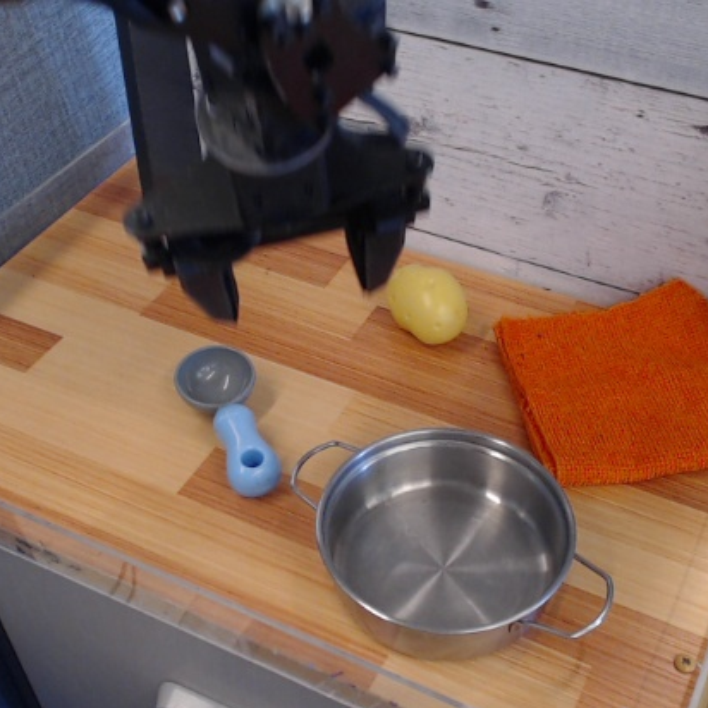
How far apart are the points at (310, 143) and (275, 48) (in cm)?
5.3
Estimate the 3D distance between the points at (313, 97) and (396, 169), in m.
0.077
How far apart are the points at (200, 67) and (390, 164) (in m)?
0.081
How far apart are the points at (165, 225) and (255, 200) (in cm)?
3.4
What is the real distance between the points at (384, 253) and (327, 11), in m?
0.130
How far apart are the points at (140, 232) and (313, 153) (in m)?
0.072
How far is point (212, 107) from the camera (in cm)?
29.6
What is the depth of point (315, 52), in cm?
26.9
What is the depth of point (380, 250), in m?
0.365
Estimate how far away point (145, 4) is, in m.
0.208
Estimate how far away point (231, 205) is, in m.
0.337
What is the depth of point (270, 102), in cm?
27.0
